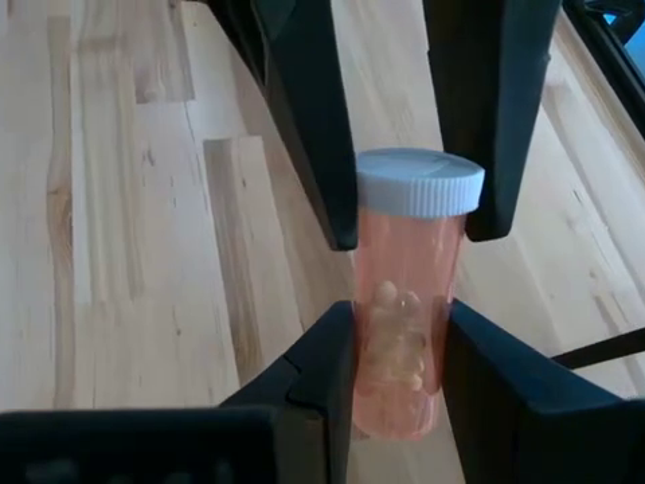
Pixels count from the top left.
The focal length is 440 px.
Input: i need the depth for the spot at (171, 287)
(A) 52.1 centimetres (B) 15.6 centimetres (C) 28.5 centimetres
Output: C
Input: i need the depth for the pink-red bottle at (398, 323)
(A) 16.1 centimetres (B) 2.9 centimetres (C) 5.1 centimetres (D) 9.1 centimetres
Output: D
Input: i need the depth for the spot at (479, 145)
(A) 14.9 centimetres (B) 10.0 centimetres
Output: B
